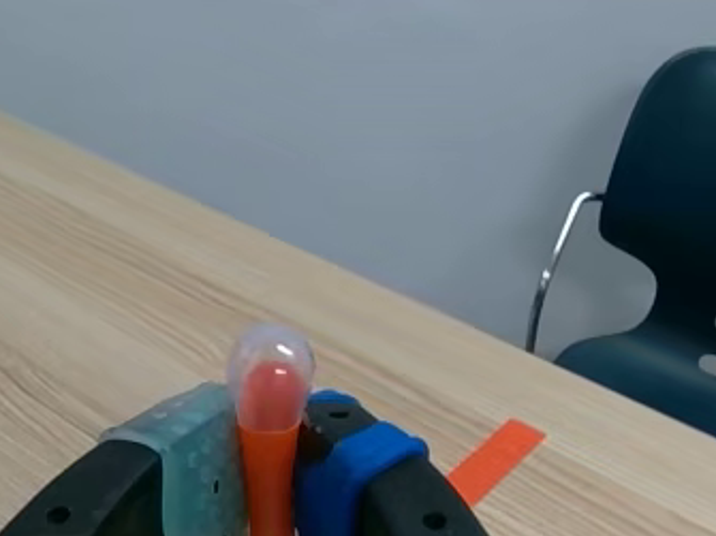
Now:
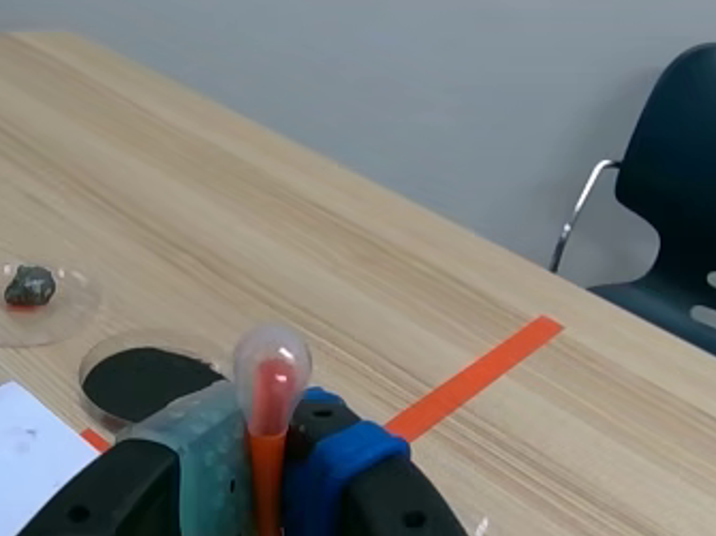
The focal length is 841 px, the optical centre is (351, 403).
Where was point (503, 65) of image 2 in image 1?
[456, 90]
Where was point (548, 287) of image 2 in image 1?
[521, 374]
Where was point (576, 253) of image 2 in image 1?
[558, 301]
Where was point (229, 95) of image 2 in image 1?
[143, 145]
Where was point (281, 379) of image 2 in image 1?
moved
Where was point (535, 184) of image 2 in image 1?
[505, 226]
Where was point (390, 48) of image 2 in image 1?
[322, 79]
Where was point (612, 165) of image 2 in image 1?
[593, 198]
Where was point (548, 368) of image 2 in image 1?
[523, 508]
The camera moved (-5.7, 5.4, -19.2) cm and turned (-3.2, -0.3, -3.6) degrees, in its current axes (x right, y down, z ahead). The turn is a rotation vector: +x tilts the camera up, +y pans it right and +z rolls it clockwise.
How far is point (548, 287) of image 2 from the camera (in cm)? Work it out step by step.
Same point in image 1: (521, 374)
Lens distortion: small
With the camera's turn undone = (521, 374) rotated by (3.2, 0.3, 3.6) degrees = (529, 338)
Parallax in y = 338 - 287 = 51 px
Pixels from centre = 338 - 403 = -65 px
Depth = (focal length × move down - pixels from centre × move ahead) / parallax = (841 × 5.4 - (-65) × (-19.2)) / 51 = (4541.4 - 1248) / 51 = 3293.4 / 51 = 64.6 cm
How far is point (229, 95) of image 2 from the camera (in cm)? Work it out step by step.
Same point in image 1: (143, 145)
Lens distortion: small
With the camera's turn undone = (143, 145) rotated by (3.2, 0.3, 3.6) degrees = (162, 80)
Parallax in x = 162 - 229 = -67 px
Pixels from centre = 162 - 351 = -189 px
Depth = (focal length × move right - pixels from centre × move ahead) / parallax = (841 × (-5.7) - (-189) × (-19.2)) / (-67) = (-4793.7 - 3628.8) / (-67) = -8422.5 / (-67) = 125.7 cm
